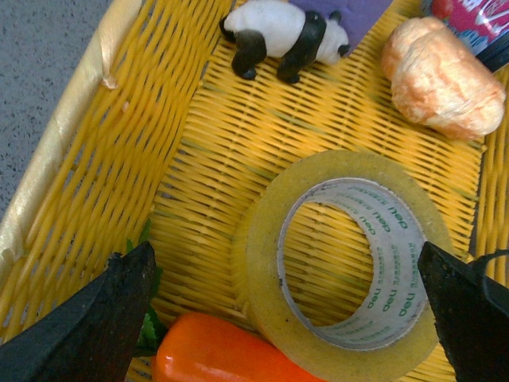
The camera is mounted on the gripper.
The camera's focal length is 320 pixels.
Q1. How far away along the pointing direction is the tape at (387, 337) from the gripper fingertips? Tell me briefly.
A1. 1.9 cm.

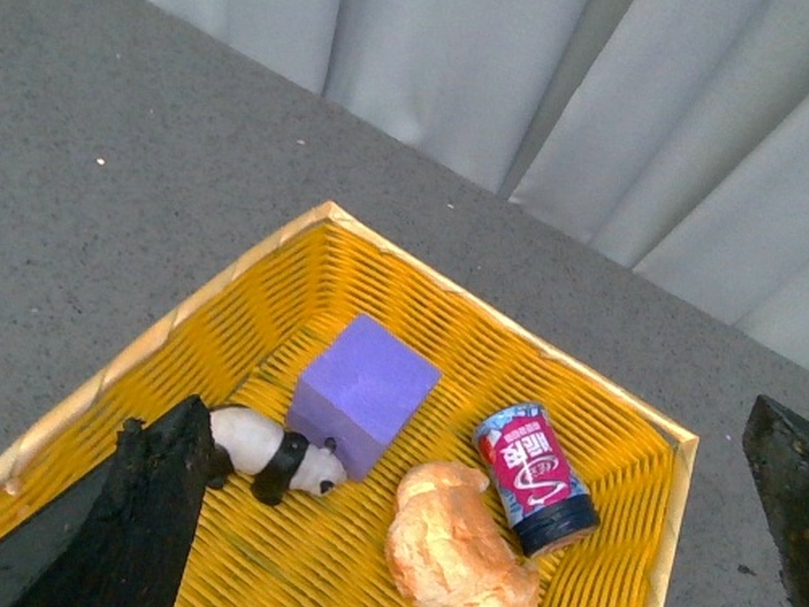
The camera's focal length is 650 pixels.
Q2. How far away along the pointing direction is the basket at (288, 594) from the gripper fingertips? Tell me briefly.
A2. 13.2 cm.

